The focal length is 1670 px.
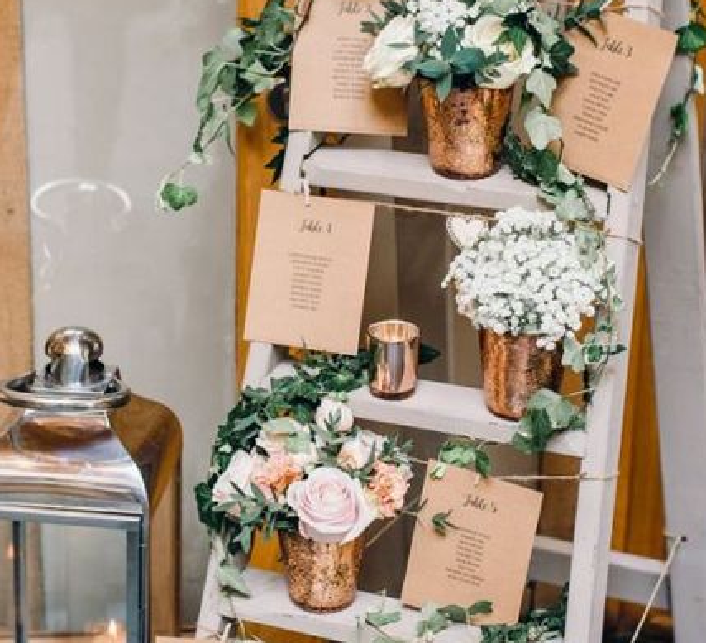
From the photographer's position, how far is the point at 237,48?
2.03m

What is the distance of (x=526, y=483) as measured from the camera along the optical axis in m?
2.65

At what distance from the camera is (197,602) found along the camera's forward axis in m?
2.62

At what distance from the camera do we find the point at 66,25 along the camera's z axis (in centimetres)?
242

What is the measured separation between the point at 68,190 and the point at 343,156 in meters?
0.66

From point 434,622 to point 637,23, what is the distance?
2.37 feet

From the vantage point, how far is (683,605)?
8.65 feet

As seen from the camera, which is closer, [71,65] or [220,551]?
[220,551]

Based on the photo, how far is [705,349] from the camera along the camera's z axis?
2.41m

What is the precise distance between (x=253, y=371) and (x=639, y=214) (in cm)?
49

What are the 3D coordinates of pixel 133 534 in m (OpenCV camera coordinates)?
(-0.27, 0.26, 2.02)

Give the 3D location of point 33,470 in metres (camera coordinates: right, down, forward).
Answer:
(-0.38, 0.18, 2.00)

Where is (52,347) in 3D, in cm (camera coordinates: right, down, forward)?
(-37, 3, 205)

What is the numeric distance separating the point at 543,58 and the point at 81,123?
2.84 feet

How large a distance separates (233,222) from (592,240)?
79 cm

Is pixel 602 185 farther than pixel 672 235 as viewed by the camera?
No

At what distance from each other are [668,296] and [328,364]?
0.59 metres

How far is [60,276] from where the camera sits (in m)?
2.53

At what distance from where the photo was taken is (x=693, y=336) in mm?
2387

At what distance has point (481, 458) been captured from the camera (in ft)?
6.35
